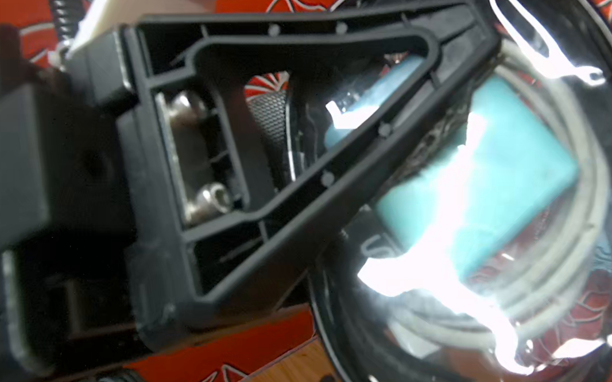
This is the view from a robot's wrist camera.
From the viewpoint of this photo, pixel 278,251 is 8.4 centimeters away.
The estimated depth of pixel 434,49 from the camera is 8.2 centimeters.
The distance of pixel 470,98 from pixel 570,123 is about 2.2 centimeters.
The scene depth at pixel 85,144 is 9.0 centimeters.
Pixel 43,167 has a depth from the camera of 8.0 centimeters.
Measured from the camera, pixel 421,99 is 8.3 centimeters away.
Pixel 570,123 sits 7.5 centimeters from the camera.
